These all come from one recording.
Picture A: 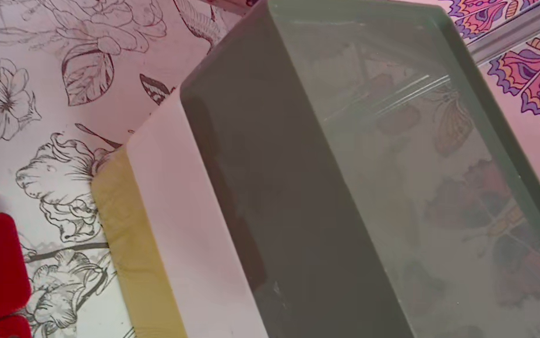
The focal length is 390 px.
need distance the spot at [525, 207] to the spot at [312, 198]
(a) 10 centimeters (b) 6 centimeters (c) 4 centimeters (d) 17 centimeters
d
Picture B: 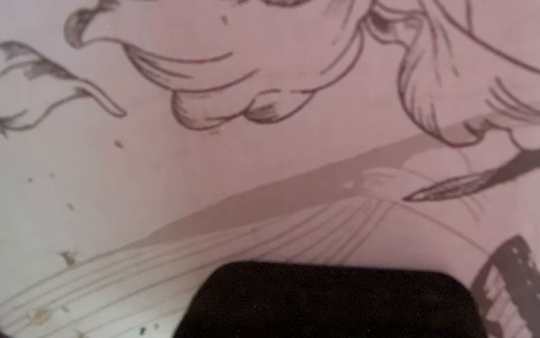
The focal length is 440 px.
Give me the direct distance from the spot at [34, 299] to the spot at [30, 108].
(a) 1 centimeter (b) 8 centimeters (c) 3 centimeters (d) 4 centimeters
d
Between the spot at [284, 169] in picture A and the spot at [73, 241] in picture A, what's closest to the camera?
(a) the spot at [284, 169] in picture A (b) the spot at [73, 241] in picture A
a
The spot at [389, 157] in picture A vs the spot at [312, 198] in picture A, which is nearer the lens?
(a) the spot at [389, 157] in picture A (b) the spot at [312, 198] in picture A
b
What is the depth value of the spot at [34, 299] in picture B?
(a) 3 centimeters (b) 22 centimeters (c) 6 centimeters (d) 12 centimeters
d
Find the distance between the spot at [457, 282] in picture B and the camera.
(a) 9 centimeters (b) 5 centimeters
a
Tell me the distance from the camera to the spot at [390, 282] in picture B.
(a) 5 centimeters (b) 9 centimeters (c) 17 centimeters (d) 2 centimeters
b
